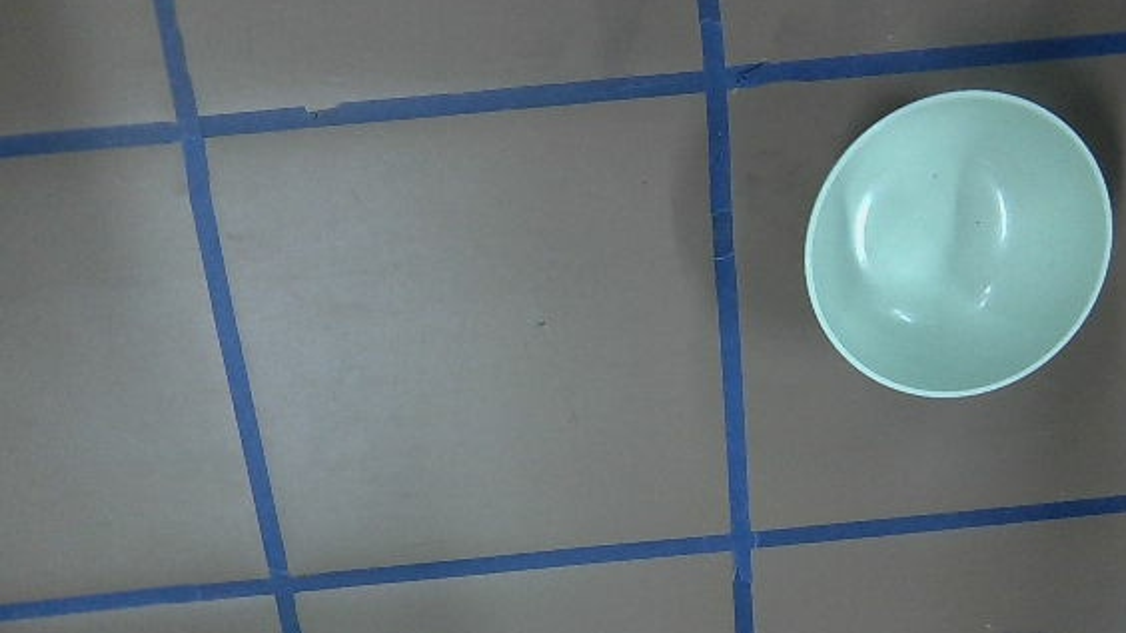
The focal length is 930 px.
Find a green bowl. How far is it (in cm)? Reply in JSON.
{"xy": [955, 258], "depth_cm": 45.5}
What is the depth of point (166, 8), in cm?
41.6
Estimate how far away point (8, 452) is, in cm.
47.0
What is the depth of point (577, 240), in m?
0.452
